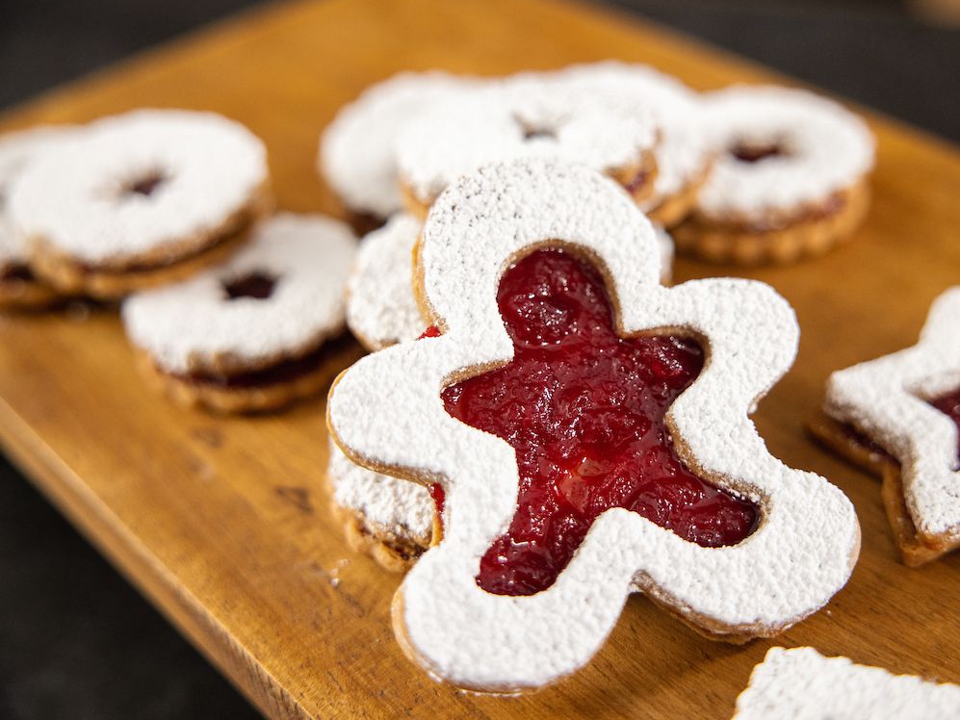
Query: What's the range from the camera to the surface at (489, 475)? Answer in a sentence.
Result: The camera is 26.6 centimeters from the surface at (489, 475).
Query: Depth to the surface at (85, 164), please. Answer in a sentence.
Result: I'd estimate 36.3 centimeters.
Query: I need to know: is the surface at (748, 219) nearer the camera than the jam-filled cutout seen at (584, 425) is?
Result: no
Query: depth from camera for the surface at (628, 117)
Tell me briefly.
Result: Approximately 32.9 centimeters.
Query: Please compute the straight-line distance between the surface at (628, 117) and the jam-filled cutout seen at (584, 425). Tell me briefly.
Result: Roughly 7.7 centimeters in a straight line.
